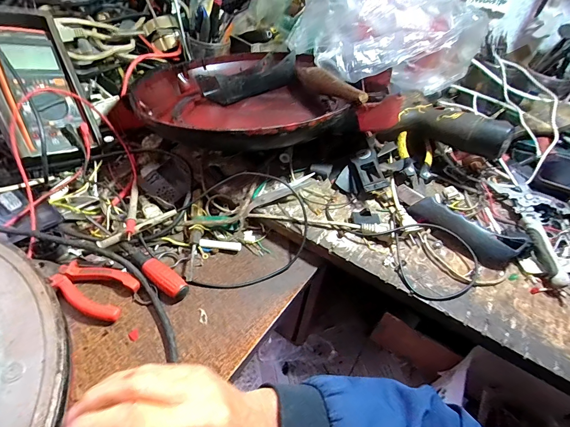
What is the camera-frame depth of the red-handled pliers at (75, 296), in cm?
35.7
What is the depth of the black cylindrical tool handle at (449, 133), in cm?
47.1
